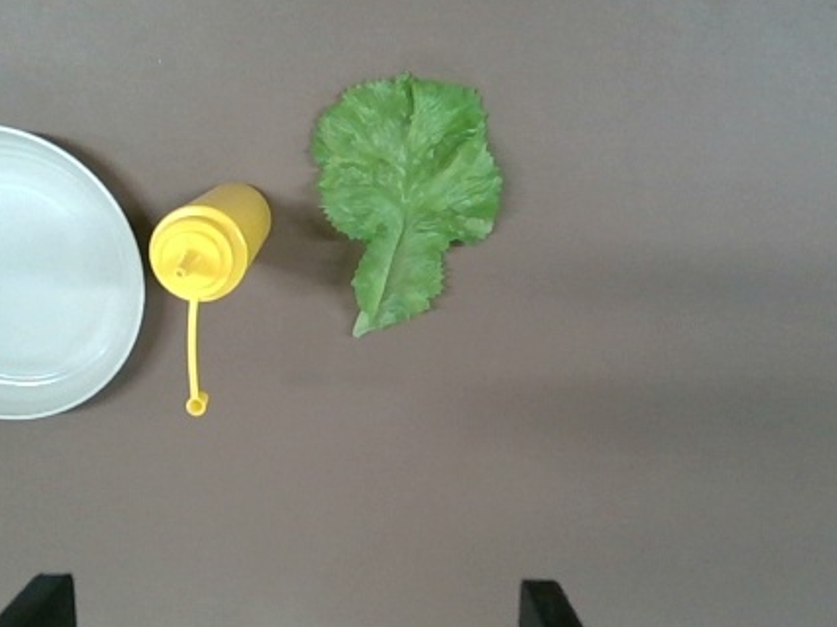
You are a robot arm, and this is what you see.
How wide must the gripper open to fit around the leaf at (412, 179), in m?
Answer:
approximately 0.110 m
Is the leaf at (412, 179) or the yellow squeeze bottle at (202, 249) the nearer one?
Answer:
the yellow squeeze bottle
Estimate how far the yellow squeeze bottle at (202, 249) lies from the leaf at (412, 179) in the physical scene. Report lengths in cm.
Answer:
approximately 17.3 cm
